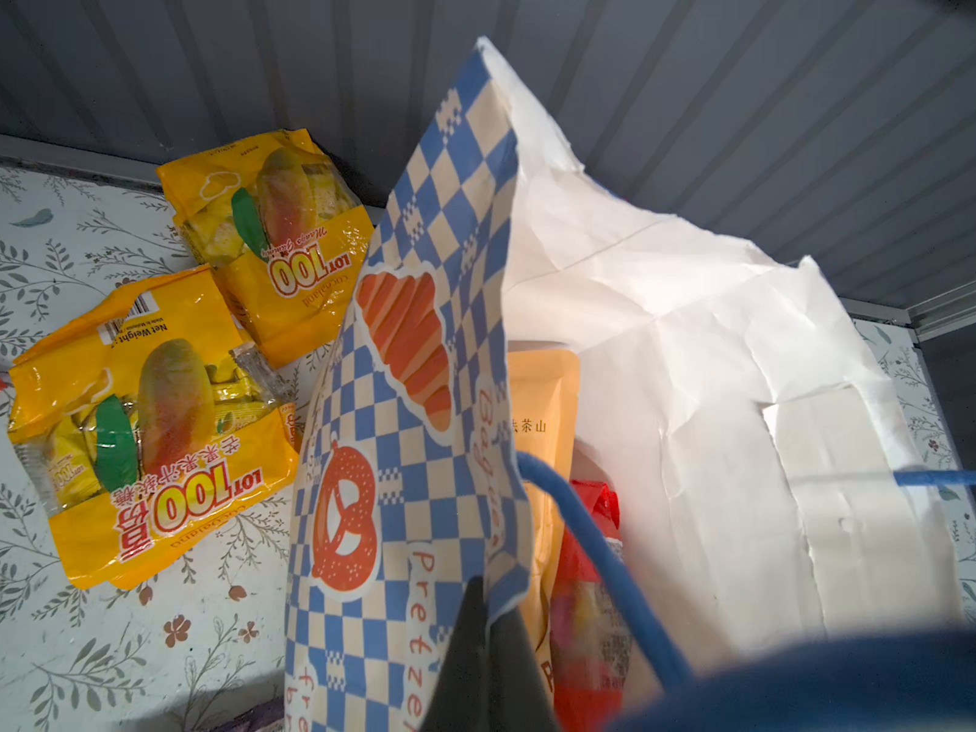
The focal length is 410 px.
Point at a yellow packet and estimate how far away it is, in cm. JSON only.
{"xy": [150, 448], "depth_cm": 25.9}
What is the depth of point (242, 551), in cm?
30.5
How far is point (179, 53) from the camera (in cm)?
31.4
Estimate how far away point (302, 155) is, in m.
0.359
